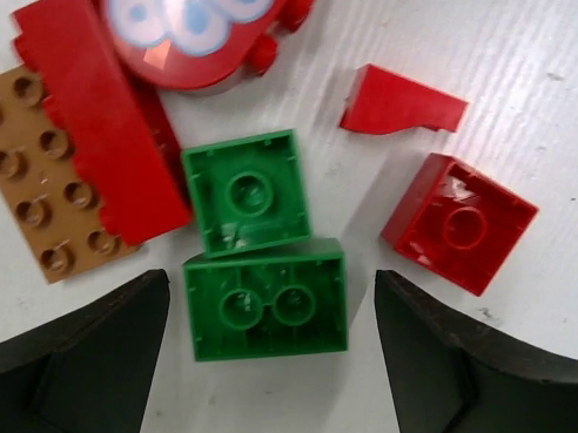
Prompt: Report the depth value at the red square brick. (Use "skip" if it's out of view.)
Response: Around 13.6 centimetres.

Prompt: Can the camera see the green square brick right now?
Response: Yes.

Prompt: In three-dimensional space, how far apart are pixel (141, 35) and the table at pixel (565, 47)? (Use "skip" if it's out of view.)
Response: Around 12.8 centimetres.

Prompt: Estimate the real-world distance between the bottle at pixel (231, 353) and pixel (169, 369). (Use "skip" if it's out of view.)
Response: skip

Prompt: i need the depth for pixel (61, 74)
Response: Around 11.3 centimetres.

